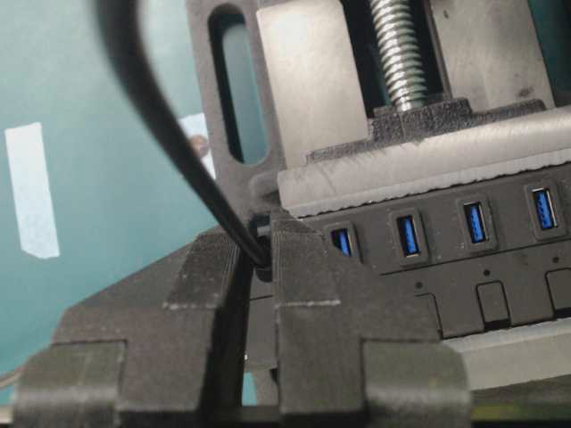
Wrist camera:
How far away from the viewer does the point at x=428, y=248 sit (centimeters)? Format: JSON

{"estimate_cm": 18.1}

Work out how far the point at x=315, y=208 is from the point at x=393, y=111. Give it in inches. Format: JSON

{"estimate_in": 2.1}

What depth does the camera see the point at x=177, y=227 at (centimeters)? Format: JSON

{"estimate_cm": 25.0}

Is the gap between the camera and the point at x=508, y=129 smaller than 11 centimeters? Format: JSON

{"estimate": false}

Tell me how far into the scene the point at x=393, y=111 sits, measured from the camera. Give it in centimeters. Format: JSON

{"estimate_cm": 21.2}

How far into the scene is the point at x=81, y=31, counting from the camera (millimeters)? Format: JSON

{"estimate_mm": 264}

